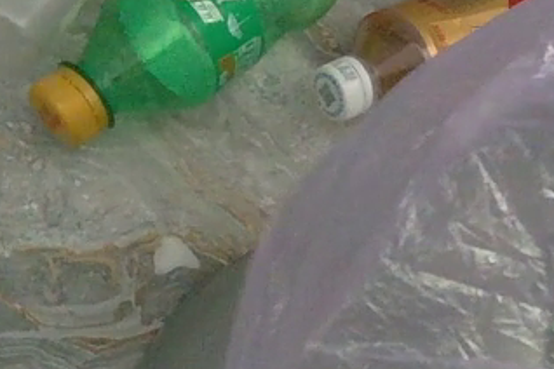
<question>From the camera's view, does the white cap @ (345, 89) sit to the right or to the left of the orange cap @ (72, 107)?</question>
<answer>Right</answer>
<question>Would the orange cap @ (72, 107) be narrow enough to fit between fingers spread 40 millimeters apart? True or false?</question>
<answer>True</answer>
